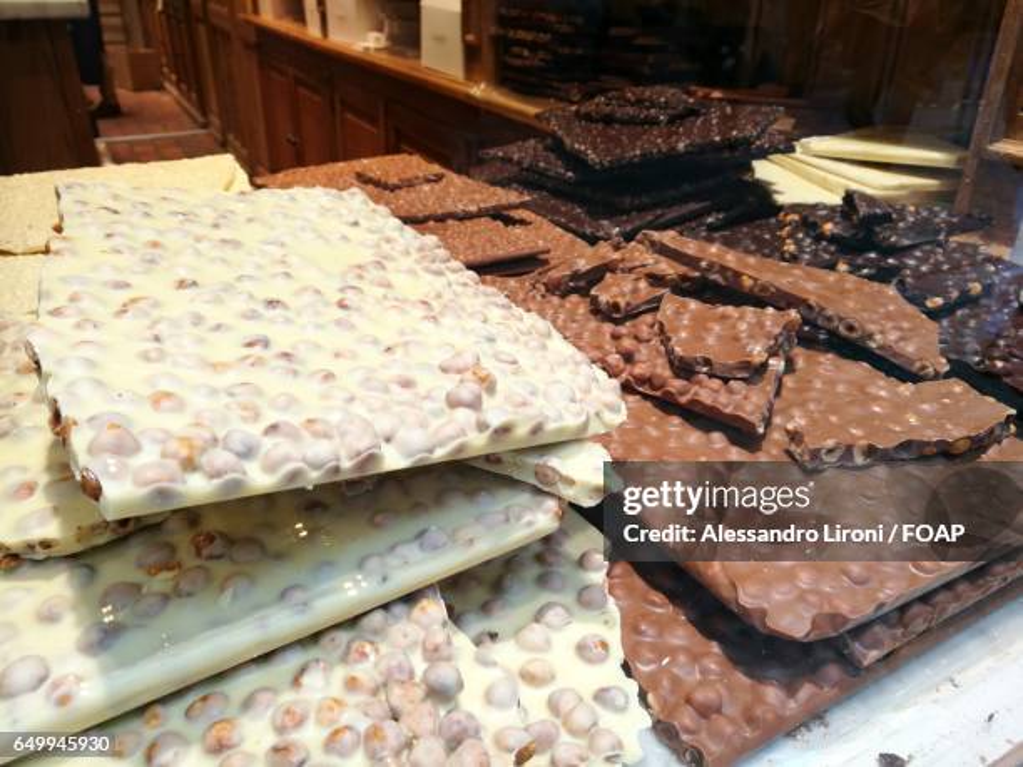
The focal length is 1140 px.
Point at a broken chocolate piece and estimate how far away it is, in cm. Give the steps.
Pixel: (819, 299)
Endpoints: (646, 233), (946, 363)
Size in pixels = sqrt((946 - 646)**2 + (363 - 233)**2) = 327 px
Actual size ~ 20.7 cm
Depth = focal length * actual size / size in pixels = 1140 * 20.7 / 327 = 72.2 cm
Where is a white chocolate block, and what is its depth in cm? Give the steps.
Pixel: (285, 346)
Endpoints: (34, 331), (615, 386)
Size in pixels = sqrt((615 - 34)**2 + (386 - 331)**2) = 584 px
Actual size ~ 28.2 cm
Depth = focal length * actual size / size in pixels = 1140 * 28.2 / 584 = 55.0 cm
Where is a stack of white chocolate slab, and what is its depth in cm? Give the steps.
Pixel: (865, 167)
Endpoints: (756, 172), (961, 162)
Size in pixels = sqrt((961 - 756)**2 + (172 - 162)**2) = 205 px
Actual size ~ 16.9 cm
Depth = focal length * actual size / size in pixels = 1140 * 16.9 / 205 = 94.0 cm
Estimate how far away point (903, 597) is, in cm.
57.0
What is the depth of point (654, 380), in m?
0.67
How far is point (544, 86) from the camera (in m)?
1.09
